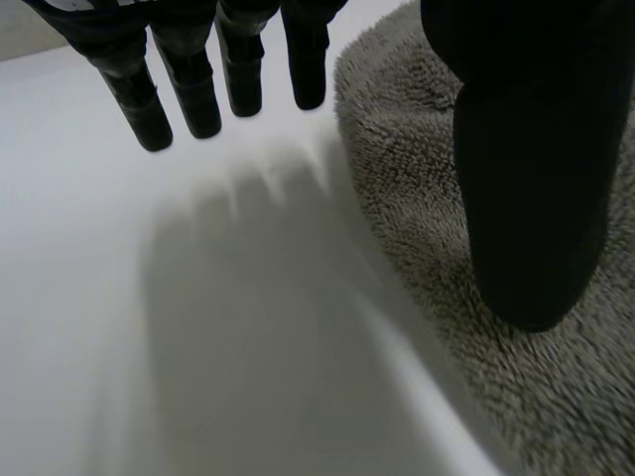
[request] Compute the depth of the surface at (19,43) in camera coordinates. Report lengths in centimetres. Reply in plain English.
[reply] Depth: 55.1 centimeters.
